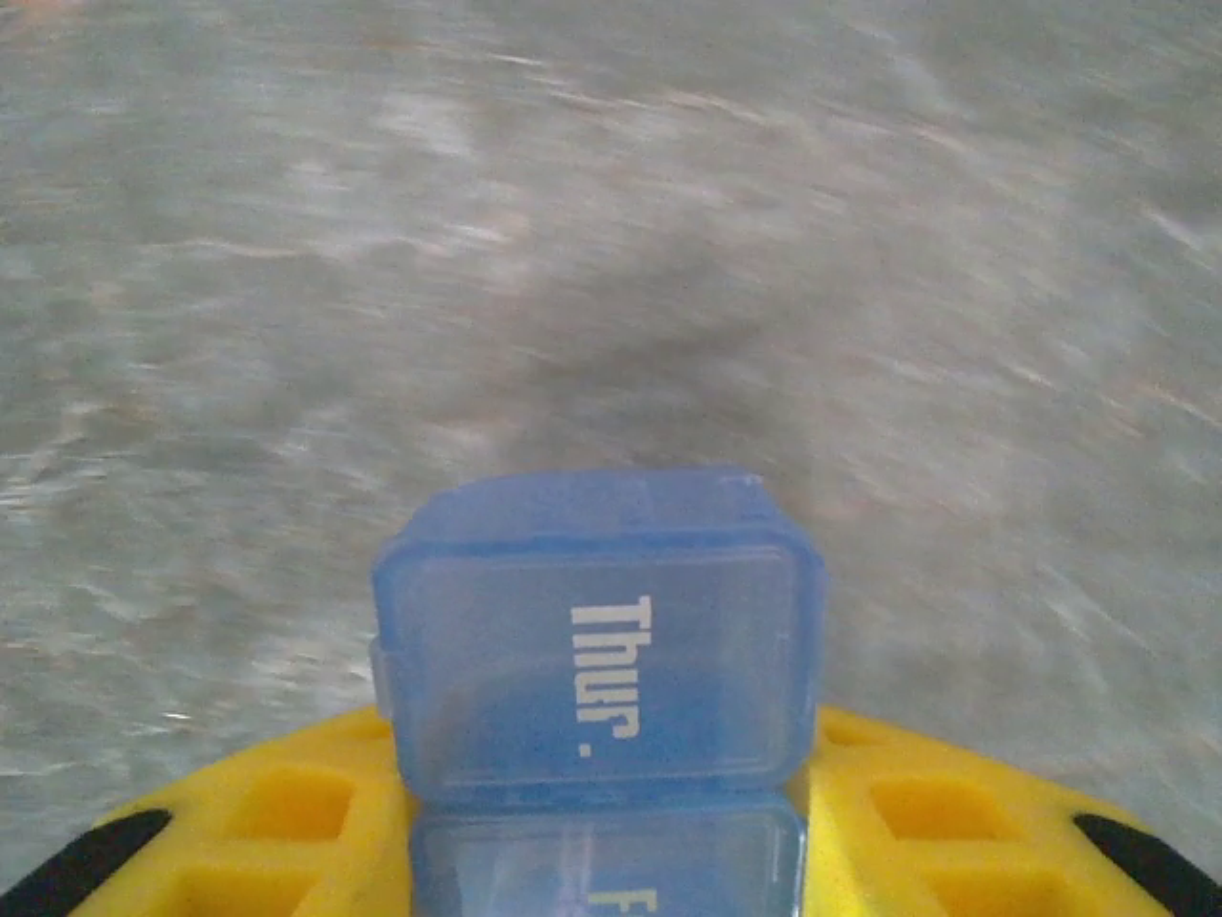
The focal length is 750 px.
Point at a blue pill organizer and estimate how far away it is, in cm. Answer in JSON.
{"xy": [600, 635], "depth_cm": 6.5}
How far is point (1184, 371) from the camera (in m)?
0.123
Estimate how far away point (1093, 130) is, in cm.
11.7
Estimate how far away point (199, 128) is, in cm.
12.6
